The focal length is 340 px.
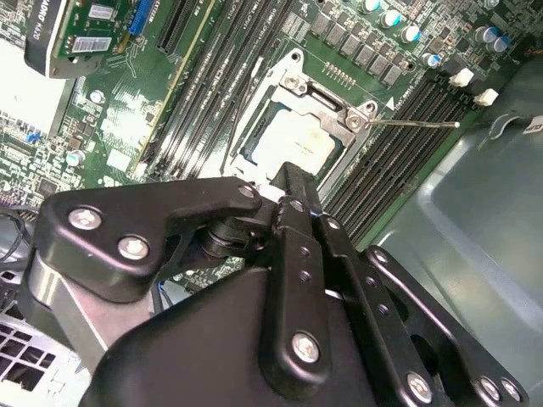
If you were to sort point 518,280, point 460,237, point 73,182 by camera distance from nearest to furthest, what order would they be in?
point 518,280 < point 460,237 < point 73,182

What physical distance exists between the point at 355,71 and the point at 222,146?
3.76 inches

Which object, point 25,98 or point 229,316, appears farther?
point 25,98

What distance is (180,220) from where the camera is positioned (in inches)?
3.43

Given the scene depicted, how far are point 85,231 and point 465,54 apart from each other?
227 millimetres

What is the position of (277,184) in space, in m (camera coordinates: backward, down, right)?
(-0.160, -0.008, 0.004)

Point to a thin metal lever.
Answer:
(416, 124)

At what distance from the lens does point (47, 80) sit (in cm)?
19.5

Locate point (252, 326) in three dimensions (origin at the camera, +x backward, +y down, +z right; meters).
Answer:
(-0.070, 0.026, -0.004)

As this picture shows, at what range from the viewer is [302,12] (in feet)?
0.627

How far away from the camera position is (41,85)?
0.197 meters

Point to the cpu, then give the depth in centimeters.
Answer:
(293, 140), 21.5 centimeters

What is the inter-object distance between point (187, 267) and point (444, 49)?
0.648 feet

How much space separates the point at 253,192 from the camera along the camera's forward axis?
0.392 feet

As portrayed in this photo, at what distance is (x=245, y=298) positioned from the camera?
7.7cm

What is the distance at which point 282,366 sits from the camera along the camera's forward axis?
0.190ft

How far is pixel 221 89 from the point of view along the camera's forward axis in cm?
20.7

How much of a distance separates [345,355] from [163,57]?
193mm

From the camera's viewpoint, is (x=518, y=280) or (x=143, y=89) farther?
(x=143, y=89)

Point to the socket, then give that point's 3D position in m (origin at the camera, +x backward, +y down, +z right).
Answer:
[293, 80], at (-0.202, -0.073, 0.014)
